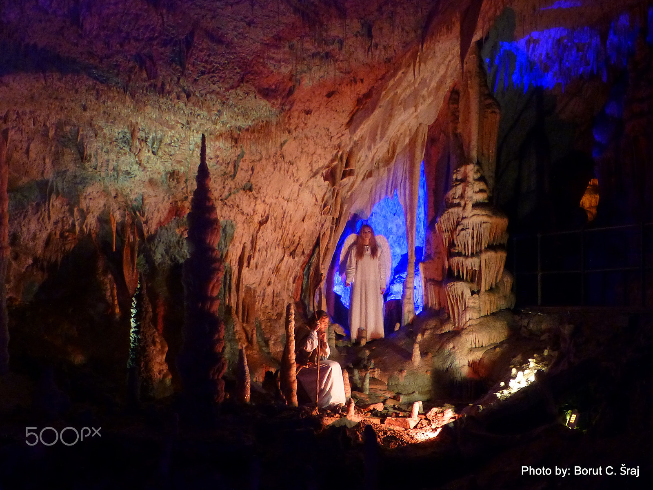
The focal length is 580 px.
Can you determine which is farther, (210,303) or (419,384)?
(419,384)

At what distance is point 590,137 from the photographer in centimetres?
1491

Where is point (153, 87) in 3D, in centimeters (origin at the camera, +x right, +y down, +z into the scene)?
(-253, -230, 841)

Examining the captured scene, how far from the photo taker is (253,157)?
10367 mm

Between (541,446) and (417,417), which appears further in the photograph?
(417,417)

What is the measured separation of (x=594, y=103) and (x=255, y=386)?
34.9ft

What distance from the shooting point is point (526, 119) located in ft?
48.7

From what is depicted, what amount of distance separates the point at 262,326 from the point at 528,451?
6538mm

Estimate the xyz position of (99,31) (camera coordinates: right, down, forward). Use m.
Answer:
(-3.00, -2.82, 7.61)

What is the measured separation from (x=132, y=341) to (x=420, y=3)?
7185mm

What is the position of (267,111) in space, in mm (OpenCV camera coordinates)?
(-983, -2221, 9602)

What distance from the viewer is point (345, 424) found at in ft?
27.1

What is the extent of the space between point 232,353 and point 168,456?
562 cm

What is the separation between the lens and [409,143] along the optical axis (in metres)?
13.1

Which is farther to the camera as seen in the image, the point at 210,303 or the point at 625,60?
the point at 625,60

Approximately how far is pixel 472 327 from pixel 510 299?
4.60 ft

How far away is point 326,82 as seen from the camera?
9562mm

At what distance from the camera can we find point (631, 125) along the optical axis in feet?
36.2

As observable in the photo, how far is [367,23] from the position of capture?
9.04m

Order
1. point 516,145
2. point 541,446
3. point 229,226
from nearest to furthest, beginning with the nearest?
point 541,446, point 229,226, point 516,145

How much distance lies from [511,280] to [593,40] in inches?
210

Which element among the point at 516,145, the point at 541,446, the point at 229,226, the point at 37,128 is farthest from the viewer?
the point at 516,145

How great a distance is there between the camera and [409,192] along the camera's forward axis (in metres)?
13.5
